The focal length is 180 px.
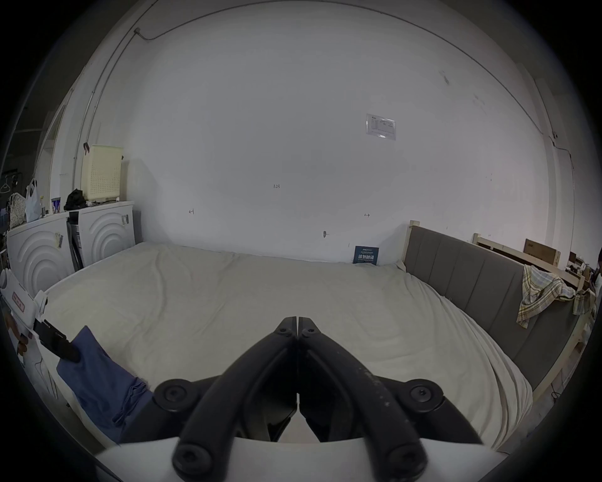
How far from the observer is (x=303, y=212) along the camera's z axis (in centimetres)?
113.3

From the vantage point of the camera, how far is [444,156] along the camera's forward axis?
0.995 m

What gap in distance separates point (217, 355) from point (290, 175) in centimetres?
102.1

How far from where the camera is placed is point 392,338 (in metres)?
0.454

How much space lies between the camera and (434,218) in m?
1.112

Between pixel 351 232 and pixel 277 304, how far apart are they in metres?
0.738

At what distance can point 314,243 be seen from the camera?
3.858 feet

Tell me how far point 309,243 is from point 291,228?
15.4 centimetres

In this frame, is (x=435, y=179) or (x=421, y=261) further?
(x=435, y=179)

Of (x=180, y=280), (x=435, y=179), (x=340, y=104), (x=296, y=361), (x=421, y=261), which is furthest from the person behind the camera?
(x=435, y=179)

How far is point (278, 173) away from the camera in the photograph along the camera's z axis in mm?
1079

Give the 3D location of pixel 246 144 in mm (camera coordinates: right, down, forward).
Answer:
(-364, -647, 1037)

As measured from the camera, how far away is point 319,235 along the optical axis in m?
1.163

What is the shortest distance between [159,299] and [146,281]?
0.181m

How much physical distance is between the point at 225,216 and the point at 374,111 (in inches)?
50.36

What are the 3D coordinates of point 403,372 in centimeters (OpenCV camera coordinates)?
(26.5, 33.8, 32.7)

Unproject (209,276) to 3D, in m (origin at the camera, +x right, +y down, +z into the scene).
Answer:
(-0.430, 0.166, 0.751)

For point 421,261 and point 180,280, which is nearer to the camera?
point 180,280

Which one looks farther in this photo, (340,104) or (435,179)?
(435,179)

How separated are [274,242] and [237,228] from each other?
27.6 cm

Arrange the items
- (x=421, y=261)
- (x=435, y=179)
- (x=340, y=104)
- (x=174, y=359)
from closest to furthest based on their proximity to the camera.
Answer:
(x=174, y=359), (x=421, y=261), (x=340, y=104), (x=435, y=179)

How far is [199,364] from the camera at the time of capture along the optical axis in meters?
0.318

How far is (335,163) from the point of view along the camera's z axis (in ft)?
3.471
